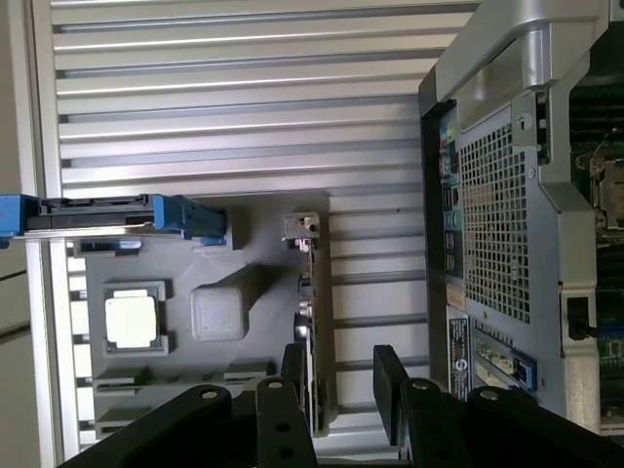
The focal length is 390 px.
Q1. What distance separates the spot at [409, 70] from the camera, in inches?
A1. 13.4

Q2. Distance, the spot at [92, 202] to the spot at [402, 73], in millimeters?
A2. 274

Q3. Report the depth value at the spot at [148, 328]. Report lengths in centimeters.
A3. 32.4

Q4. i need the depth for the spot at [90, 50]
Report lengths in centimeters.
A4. 34.4

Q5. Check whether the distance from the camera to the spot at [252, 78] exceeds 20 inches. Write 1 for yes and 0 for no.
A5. 0

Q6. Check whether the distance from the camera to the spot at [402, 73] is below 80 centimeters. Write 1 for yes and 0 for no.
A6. 1

